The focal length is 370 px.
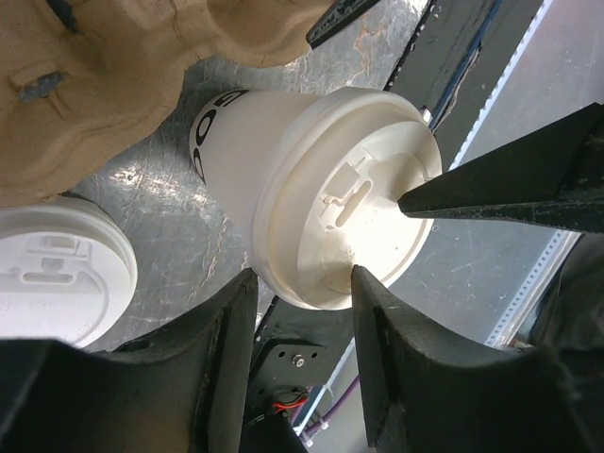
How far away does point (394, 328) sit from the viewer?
0.276 feet

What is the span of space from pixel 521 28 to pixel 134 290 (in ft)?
1.229

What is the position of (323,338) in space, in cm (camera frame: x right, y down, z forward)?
(1.5, 10.4, 34.8)

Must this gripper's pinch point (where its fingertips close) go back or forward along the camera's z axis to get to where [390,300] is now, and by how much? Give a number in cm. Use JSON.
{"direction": "back", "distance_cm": 4.4}

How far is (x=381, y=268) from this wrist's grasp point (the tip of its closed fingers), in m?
0.034

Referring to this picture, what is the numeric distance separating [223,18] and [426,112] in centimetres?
18.4

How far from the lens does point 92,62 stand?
6.44 inches

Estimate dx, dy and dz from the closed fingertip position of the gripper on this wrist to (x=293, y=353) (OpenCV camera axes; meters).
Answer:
(-0.011, 0.090, 0.170)

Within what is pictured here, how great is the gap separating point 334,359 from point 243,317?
0.934ft

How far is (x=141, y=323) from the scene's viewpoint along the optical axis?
9.34 inches

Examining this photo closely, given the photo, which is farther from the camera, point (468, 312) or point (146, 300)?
point (468, 312)

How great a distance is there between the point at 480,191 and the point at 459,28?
0.223 m

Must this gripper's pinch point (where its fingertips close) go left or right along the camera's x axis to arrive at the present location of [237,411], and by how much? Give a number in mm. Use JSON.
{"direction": "left", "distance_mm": 18}

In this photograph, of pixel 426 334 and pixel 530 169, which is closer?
pixel 426 334

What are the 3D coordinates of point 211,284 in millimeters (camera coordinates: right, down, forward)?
(-66, 39, 256)

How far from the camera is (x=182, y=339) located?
78 mm

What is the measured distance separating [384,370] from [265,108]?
0.117 metres

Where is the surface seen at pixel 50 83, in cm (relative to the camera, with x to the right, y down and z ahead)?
(-11.0, -6.2, 15.6)

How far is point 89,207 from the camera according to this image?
0.184m

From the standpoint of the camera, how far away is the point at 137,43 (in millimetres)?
146

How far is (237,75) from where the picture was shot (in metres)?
0.205

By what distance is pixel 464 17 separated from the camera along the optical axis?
28.0 cm

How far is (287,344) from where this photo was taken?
0.311 m

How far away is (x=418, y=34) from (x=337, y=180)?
0.204 m

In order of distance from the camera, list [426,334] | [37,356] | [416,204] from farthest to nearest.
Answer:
[416,204] > [426,334] > [37,356]

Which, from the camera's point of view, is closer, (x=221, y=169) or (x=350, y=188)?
(x=350, y=188)

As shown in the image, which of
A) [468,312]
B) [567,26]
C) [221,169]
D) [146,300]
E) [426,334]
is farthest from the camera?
[468,312]
